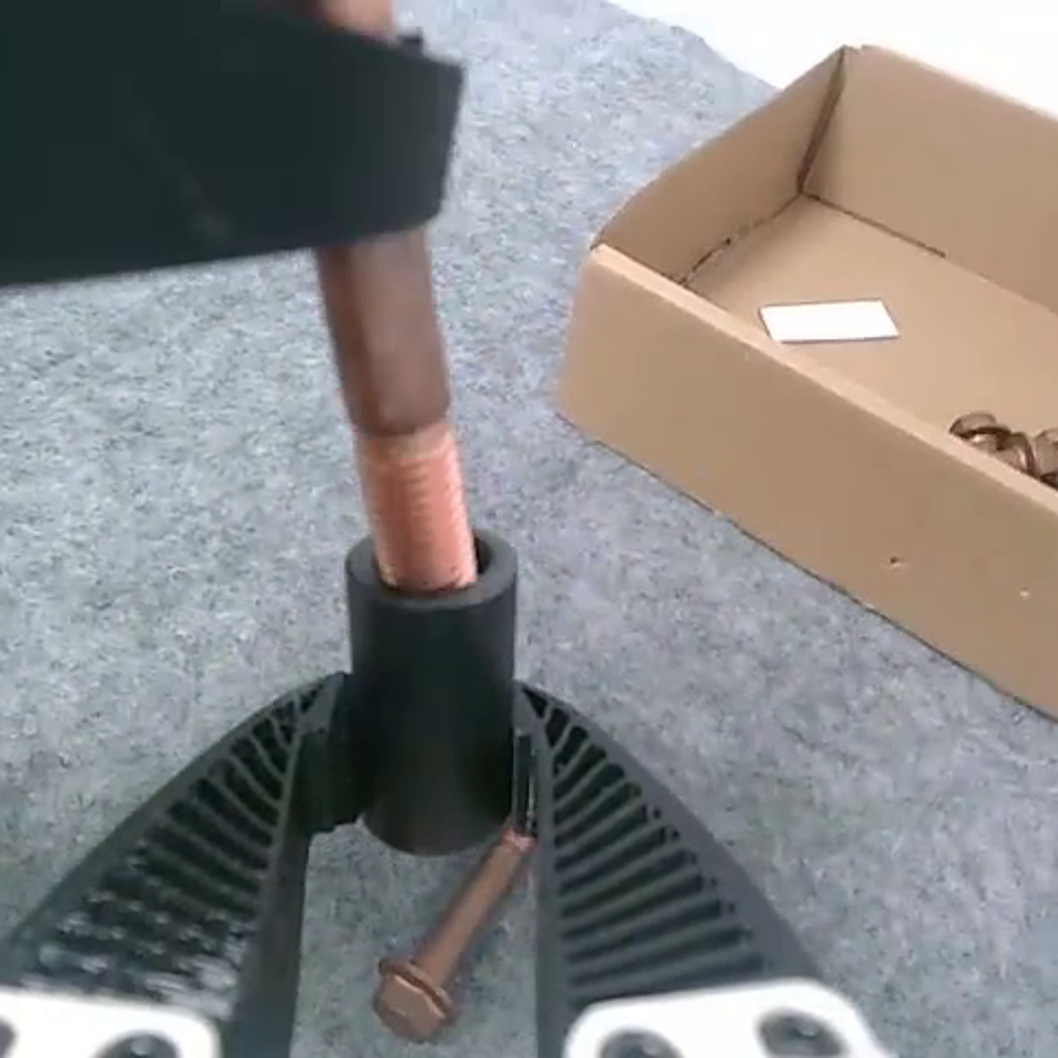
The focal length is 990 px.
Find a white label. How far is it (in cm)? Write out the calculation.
Pixel: (823, 320)
Edge pixels: (766, 324), (891, 319)
Size in pixels = √((891 - 766)² + (324 - 319)²) = 125 px
True size ≈ 5.0 cm
Distance = focal length × true size / size in pixels = 990 × 5.0 / 125 = 39.6 cm
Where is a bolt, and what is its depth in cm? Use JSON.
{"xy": [415, 1003], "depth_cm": 21.1}
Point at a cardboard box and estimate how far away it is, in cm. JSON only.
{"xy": [1008, 232], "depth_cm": 38.9}
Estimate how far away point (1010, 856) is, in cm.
25.8
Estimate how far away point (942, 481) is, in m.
0.254
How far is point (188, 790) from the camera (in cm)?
10.2
